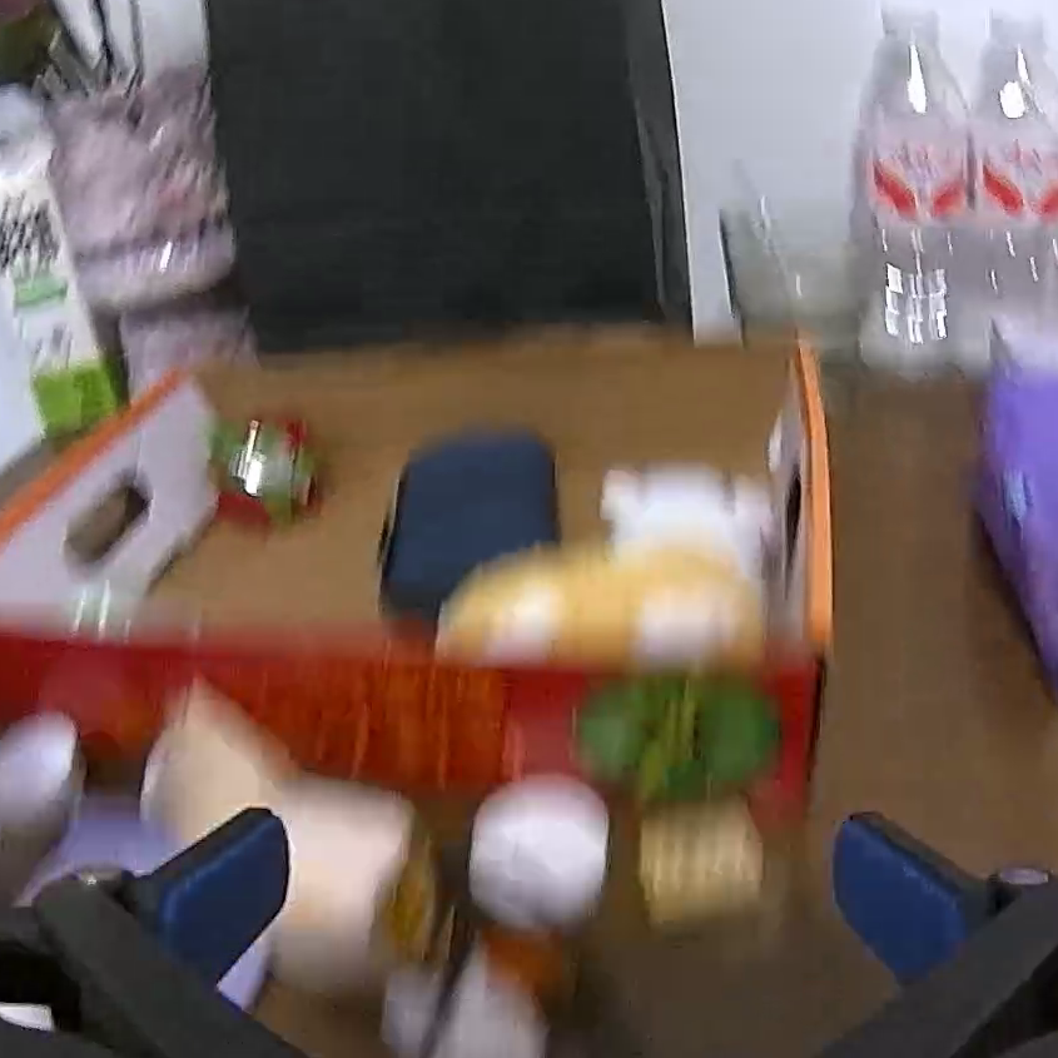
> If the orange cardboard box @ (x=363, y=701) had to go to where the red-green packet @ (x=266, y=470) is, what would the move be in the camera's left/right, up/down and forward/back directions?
Left: 0.088 m, then up: 0.092 m, then forward: 0.170 m
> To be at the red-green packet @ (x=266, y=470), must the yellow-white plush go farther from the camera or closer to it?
Farther
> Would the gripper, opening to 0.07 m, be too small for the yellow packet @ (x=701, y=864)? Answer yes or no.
No
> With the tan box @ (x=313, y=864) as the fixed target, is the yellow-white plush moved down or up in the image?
Down
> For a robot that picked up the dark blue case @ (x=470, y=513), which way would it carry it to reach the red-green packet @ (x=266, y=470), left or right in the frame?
Left
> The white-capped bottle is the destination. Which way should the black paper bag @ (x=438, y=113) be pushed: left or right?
Left
